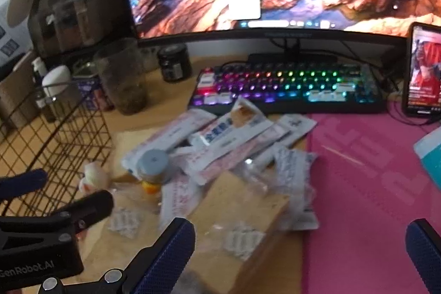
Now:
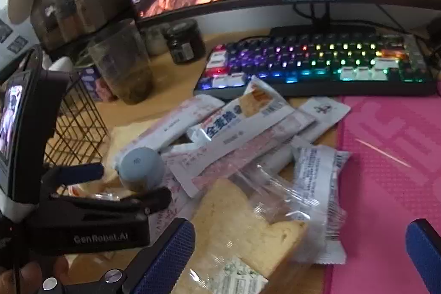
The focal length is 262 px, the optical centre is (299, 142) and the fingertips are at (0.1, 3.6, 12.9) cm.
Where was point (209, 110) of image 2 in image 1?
[204, 121]
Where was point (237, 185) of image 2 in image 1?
[237, 175]
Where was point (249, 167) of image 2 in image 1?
[242, 164]
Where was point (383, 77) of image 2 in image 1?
[342, 98]
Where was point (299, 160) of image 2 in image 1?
[281, 158]
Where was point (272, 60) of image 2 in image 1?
[254, 83]
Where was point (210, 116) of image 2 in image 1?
[207, 126]
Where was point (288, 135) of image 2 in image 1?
[270, 142]
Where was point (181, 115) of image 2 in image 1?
[181, 124]
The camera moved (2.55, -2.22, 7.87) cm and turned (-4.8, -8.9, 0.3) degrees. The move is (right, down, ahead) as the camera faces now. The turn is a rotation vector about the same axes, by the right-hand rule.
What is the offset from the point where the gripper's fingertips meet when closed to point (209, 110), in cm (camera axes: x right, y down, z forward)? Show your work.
Same point in image 1: (204, 121)
Lens distortion: small
Without the rotation = (204, 121) rotated by (4.8, 8.9, -0.3) degrees = (247, 100)
Shift in x = 247 - 209 = 38 px
Pixels from centre = 247 - 299 = -52 px
Depth = (focal length × move right - pixels from centre × move ahead) / shift = (262 × 2.55 - (-52) × 7.87) / 38 = (668.1 - (-409.24)) / 38 = 1077.34 / 38 = 28.4 cm
Right of the camera ≈ -10.2 cm
Down from the camera ≈ -3.7 cm
Offset = (right, down, depth) - fingertips = (-10.2, -3.7, 28.4) - (0.1, 3.6, 12.9) = (-10.3, -7.3, 15.5) cm
Between the fingers? no
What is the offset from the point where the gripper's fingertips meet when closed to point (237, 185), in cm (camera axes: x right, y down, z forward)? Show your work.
Same point in image 1: (237, 175)
Lens distortion: small
Without the rotation = (237, 175) rotated by (4.8, 8.9, -0.3) degrees = (279, 153)
Shift in x = 279 - 237 = 42 px
Pixels from centre = 279 - 299 = -20 px
Depth = (focal length × move right - pixels from centre × move ahead) / shift = (262 × 2.55 - (-20) × 7.87) / 42 = (668.1 - (-157.4)) / 42 = 825.5 / 42 = 19.7 cm
Right of the camera = (x - centre x) × depth / focal length = (237 - 299) × 19.7 / 262 = -4.7 cm
Down from the camera = (y - centre y) × depth / focal length = (185 - 142) × 19.7 / 262 = 3.2 cm
Offset = (right, down, depth) - fingertips = (-4.7, 3.2, 19.7) - (0.1, 3.6, 12.9) = (-4.8, -0.4, 6.8) cm
Between the fingers? no
